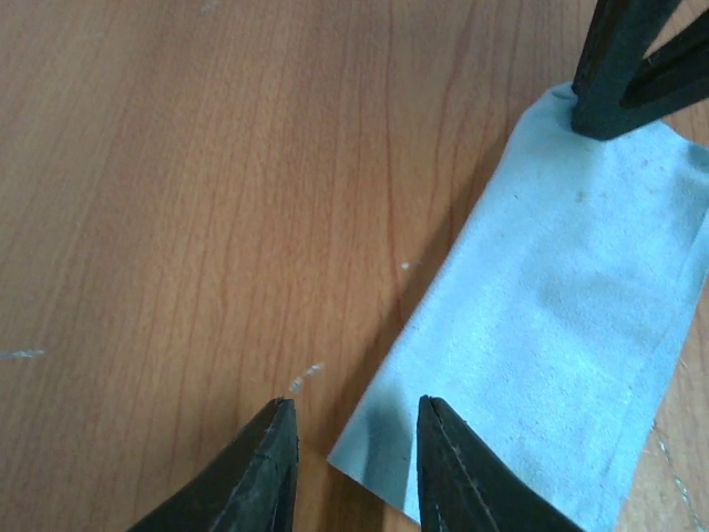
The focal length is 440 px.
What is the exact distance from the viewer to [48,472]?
0.103 metres

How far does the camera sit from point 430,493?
87 mm

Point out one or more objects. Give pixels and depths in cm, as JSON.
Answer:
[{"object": "pouch", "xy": [554, 320], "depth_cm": 11.7}]

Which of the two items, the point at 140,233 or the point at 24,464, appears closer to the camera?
the point at 24,464

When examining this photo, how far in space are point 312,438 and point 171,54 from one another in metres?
0.133

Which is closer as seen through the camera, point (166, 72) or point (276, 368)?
point (276, 368)

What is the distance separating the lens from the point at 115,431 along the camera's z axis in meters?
0.106

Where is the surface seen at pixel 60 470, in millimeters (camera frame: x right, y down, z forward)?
(-70, 49, 103)

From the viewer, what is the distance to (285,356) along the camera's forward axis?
114mm

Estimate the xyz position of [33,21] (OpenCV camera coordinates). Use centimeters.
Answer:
(-11.1, -8.6, 15.1)

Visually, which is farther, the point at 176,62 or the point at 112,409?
the point at 176,62

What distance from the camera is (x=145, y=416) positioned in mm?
108

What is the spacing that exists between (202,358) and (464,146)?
0.102m

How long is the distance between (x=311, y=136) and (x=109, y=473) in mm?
108

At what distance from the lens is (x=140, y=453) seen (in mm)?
105

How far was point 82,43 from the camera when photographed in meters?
0.148

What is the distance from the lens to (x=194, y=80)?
0.144 metres

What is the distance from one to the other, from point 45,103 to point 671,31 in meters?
0.223
